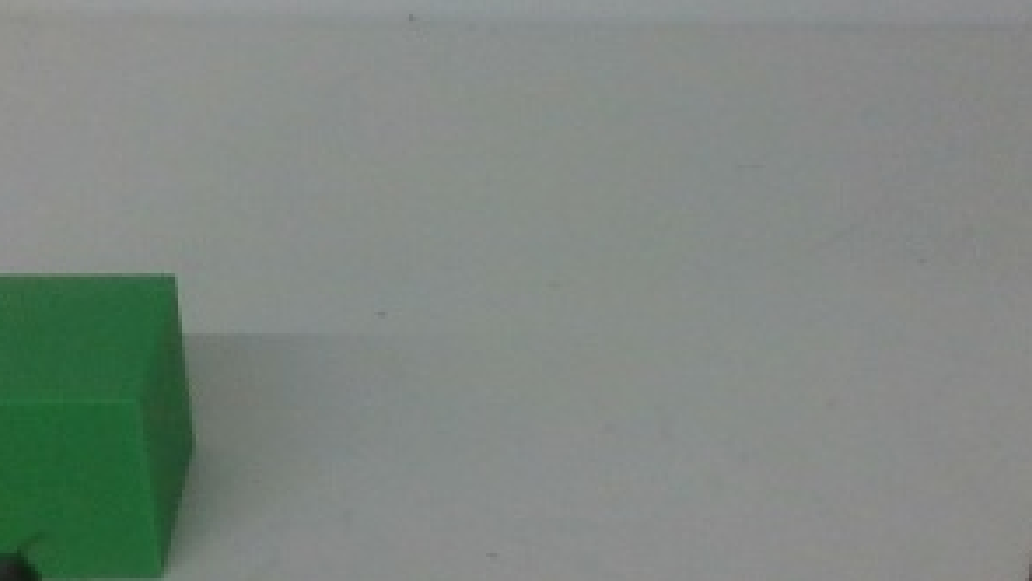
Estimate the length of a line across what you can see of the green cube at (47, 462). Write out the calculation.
Actual size: about 7.0 cm
Edge pixels: (47, 278), (47, 579)
Apparent size = 579 - 278 = 301 px
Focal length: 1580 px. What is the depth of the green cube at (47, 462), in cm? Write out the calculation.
Depth = focal length * actual size / apparent size = 1580 * 7.0 / 301 = 36.7 cm
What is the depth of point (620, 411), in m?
0.422
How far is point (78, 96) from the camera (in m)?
0.585
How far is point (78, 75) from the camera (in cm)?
59.9
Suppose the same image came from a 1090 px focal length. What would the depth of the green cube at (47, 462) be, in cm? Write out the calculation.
Depth = focal length * actual size / apparent size = 1090 * 7.0 / 301 = 25.3 cm
